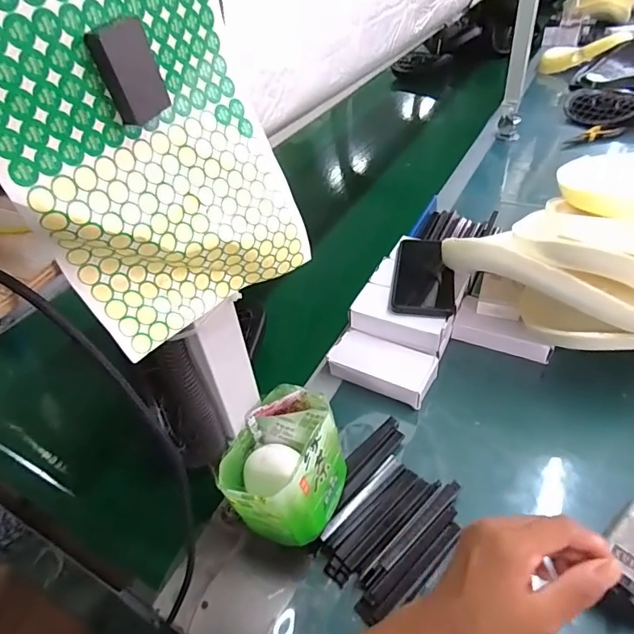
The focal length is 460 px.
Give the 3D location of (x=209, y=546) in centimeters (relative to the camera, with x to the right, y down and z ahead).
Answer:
(-10.6, 22.6, 45.0)

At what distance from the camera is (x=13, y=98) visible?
0.579 feet

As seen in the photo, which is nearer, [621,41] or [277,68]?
[277,68]

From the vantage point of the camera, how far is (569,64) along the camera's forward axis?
4.969ft

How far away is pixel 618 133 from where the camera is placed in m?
1.08

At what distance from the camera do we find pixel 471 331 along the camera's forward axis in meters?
0.62

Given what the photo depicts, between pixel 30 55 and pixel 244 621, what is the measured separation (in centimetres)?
42.8

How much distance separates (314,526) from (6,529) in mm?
1375

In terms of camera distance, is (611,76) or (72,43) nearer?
(72,43)

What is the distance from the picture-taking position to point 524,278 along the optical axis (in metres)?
0.52

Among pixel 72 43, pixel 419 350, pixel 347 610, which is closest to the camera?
pixel 72 43

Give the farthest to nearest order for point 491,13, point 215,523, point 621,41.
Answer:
1. point 491,13
2. point 621,41
3. point 215,523

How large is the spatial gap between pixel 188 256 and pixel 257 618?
12.75 inches

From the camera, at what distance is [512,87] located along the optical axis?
134.2cm

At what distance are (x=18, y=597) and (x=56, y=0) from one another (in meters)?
1.06

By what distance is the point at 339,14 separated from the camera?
1.307 ft

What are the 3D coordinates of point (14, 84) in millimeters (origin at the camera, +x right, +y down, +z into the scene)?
(-116, -89, 175)

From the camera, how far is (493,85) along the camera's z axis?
2.05 meters

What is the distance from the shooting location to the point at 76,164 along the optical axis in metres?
0.20

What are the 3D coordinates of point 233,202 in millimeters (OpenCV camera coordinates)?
(-50, -68, 272)

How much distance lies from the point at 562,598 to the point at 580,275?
1.161ft

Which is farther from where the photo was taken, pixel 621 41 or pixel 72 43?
pixel 621 41

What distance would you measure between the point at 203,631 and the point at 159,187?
382 millimetres
